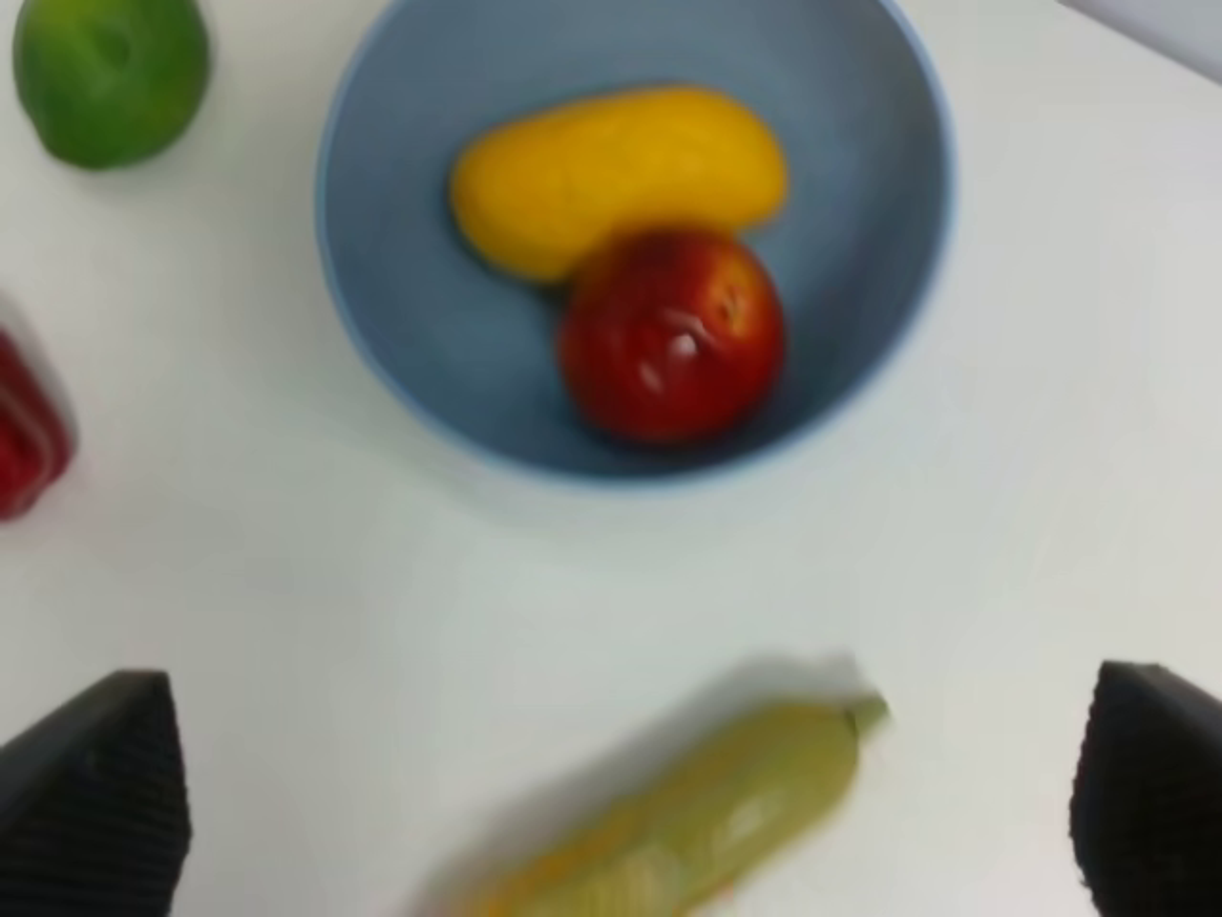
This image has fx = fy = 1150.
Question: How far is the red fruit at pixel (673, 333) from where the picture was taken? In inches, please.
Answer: Roughly 13.9 in from the viewpoint.

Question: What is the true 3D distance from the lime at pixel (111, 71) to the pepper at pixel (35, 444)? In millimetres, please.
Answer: It comes to 128 mm.

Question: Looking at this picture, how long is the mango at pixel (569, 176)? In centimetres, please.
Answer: 11.1 cm end to end.

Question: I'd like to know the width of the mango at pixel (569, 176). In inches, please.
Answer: 1.8 in or so.

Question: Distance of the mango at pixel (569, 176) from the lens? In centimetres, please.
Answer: That's 37.5 cm.

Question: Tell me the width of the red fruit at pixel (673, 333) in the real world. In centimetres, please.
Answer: Just about 7.2 cm.

